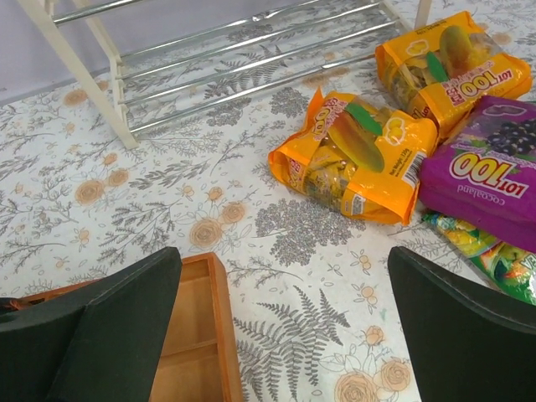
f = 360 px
Question: Of two statements, 'the purple candy bag at column 512, row 175 is left of the centre' and 'the purple candy bag at column 512, row 175 is right of the centre', which is true, the second or the first?
a: the first
b: the second
Answer: b: the second

Question: For a grab at the centre of this view, which way should the robot correct to get the purple candy bag at column 512, row 175, left or right?
a: right
b: left
Answer: a: right

